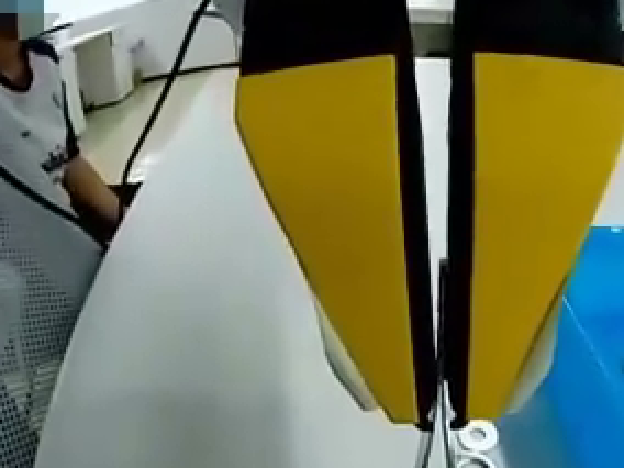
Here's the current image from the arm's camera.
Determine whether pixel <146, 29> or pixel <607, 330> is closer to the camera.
pixel <607, 330>
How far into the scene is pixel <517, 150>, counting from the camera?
roughly 49 mm
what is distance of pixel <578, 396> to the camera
roughly 141 mm
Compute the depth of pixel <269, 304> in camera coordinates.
roughly 245 mm
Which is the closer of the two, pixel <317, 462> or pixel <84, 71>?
pixel <317, 462>
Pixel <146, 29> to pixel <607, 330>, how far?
roughly 4721 mm
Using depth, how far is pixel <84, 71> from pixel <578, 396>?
roughly 4416 mm
